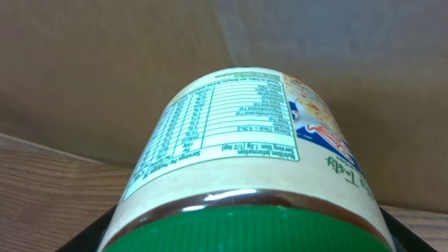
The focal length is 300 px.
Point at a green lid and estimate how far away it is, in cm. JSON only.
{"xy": [247, 238], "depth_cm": 5.0}
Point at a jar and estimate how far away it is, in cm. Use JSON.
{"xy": [247, 198], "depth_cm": 5.7}
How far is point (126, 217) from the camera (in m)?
0.062
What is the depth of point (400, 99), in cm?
16.9
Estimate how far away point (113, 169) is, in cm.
33.3
